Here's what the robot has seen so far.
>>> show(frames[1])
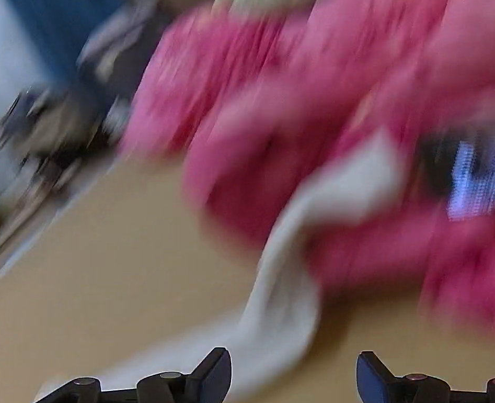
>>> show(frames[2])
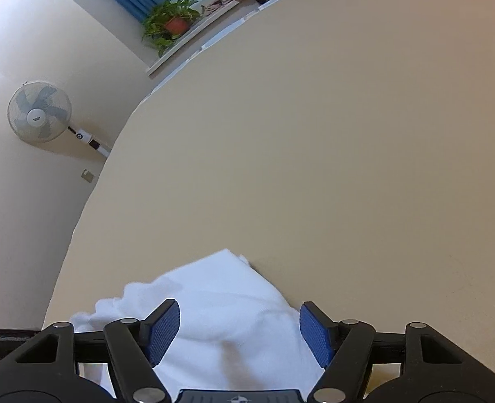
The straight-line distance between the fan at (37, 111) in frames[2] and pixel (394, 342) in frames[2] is 194.4 cm.
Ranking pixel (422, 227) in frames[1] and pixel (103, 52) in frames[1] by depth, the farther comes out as pixel (103, 52) in frames[1].
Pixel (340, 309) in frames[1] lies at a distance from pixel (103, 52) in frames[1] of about 202.4 cm.
